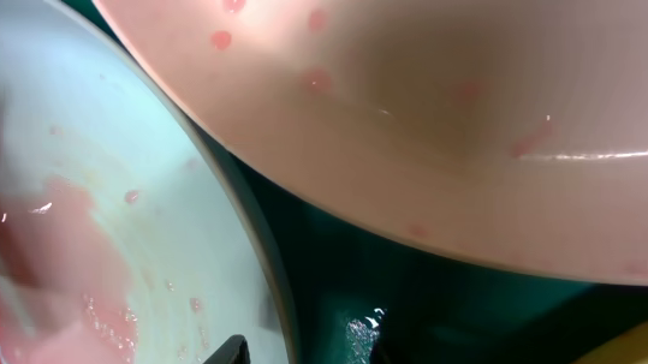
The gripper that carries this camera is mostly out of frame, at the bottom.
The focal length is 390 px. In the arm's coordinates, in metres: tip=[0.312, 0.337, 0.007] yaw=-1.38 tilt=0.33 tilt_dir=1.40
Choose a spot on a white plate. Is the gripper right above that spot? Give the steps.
White plate: pixel (29, 73)
Spot straight below the gripper: (318, 335)
Offset right in the picture ≈ -0.089 m
Offset up in the picture ≈ 0.066 m
Picture right, in the arm's axes = (cos(yaw), sin(yaw)) = (cos(-1.38), sin(-1.38)) = (0.190, -0.982)
Picture up, in the arm's axes = (-sin(yaw), cos(yaw)) = (0.982, 0.190)
Move = offset right × picture right + offset up × picture up = -0.089 × (0.190, -0.982) + 0.066 × (0.982, 0.190) = (0.048, 0.100) m
Goal = tip + move = (0.312, 0.337) + (0.048, 0.100) = (0.360, 0.437) m
Length of the move = √(0.048² + 0.100²) = 0.111 m
Lined up (within 0.02 m)? 0.111 ≥ 0.02, so no
